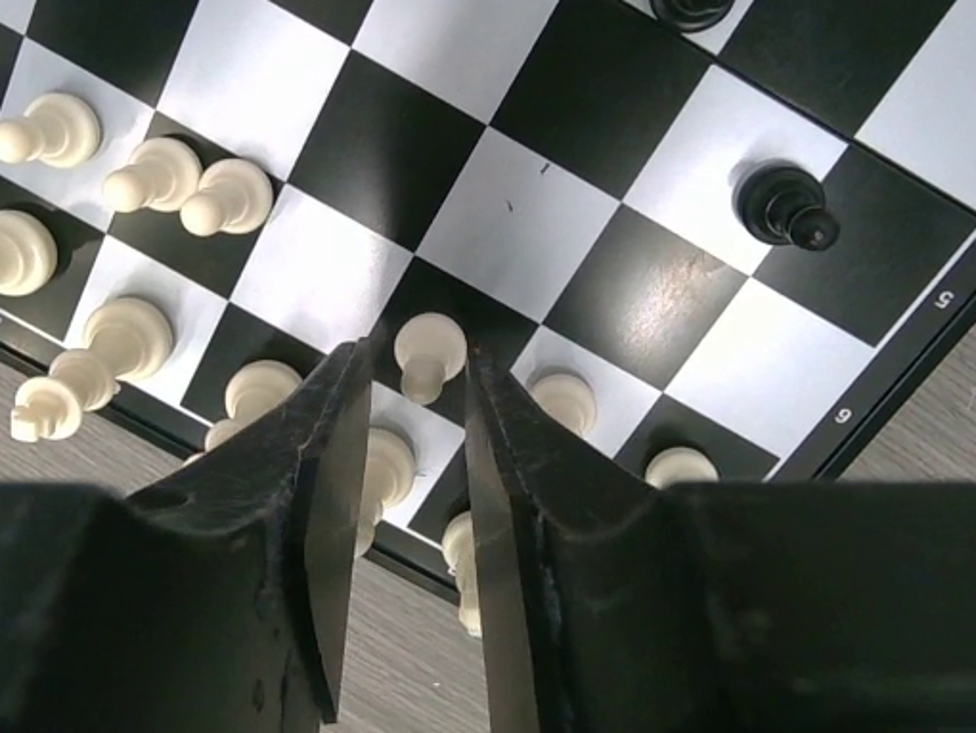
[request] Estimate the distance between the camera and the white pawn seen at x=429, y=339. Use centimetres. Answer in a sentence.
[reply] The range from the camera to the white pawn seen at x=429, y=339 is 15.9 cm.
